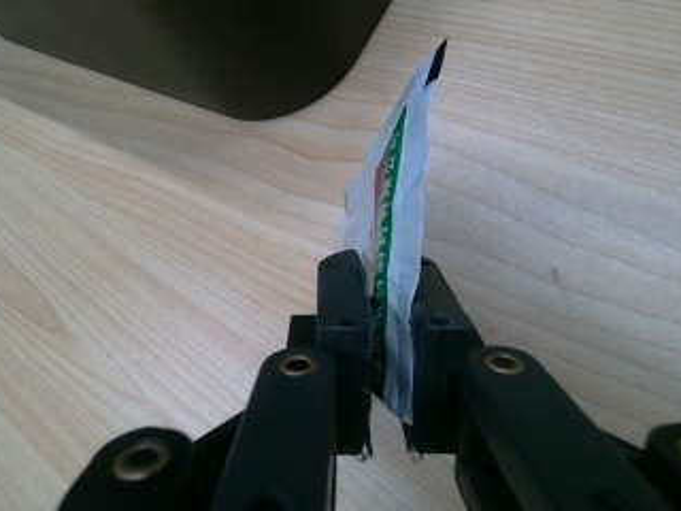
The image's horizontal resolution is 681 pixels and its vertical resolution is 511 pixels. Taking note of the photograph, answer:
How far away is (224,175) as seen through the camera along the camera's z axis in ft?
0.612

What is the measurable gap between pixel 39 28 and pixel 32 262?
10.8 centimetres

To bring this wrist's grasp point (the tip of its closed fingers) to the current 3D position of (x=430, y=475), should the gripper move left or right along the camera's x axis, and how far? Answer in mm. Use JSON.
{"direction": "right", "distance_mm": 18}

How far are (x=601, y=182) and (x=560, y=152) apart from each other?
0.051ft

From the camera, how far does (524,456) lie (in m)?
0.052

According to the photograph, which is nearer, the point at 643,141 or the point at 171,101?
the point at 643,141

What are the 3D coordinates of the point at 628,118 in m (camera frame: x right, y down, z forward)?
(0.092, -0.044, 0.147)

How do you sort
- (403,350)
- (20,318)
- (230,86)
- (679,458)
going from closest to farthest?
(679,458) → (403,350) → (230,86) → (20,318)

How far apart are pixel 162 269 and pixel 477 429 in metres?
0.145

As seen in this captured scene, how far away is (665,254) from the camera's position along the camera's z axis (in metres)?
0.132

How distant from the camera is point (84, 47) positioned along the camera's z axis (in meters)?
0.203

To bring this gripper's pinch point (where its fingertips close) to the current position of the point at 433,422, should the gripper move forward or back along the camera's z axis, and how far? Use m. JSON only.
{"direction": "back", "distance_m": 0.034}

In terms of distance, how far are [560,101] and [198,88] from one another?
13.2 cm

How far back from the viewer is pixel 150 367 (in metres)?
0.168

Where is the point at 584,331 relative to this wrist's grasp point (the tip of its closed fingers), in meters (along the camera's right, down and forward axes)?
(0.061, 0.015, 0.019)

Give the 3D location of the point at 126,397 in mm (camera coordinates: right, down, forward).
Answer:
(-78, 52, 167)

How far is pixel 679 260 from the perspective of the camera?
130 millimetres

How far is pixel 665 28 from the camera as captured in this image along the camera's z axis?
0.153 m

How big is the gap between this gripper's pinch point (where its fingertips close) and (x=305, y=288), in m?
0.052

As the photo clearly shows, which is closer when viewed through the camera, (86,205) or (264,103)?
(264,103)

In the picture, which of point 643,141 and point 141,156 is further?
point 141,156

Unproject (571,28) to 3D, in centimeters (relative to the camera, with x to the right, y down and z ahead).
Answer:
(8.1, -8.0, 16.3)

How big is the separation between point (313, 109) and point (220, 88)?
3.7cm

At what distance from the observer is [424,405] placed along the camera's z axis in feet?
0.254

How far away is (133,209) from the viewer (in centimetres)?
19.5

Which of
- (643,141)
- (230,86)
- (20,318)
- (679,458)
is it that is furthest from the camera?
(20,318)

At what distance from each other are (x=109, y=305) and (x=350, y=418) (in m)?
0.140
